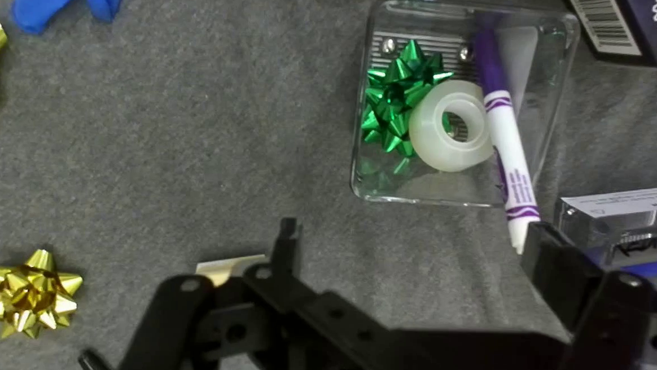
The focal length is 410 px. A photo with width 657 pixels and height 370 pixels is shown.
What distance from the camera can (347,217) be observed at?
1.025 ft

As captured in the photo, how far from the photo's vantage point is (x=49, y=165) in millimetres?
293

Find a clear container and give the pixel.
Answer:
(358, 153)

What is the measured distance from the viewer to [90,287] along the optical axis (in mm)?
327

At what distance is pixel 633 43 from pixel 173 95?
27.7cm

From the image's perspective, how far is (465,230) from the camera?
31.8cm

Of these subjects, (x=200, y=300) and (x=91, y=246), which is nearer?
(x=200, y=300)

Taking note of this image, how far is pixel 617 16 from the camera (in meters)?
0.22

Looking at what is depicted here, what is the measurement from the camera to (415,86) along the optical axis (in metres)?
0.25

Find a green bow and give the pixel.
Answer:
(388, 105)

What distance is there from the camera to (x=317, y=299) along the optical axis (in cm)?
9.5

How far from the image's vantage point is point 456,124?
0.26 meters

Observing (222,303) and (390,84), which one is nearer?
(222,303)

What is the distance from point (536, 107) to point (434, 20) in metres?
0.09

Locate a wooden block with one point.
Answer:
(227, 269)

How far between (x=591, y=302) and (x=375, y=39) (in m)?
0.21

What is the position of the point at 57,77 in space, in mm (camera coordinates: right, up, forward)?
(-175, 69, 273)

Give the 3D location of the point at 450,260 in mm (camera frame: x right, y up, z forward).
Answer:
(97, -60, 327)

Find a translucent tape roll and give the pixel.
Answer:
[428, 134]

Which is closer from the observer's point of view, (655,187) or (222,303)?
(222,303)

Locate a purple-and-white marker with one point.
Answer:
(511, 146)

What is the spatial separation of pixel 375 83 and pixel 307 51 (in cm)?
4.9
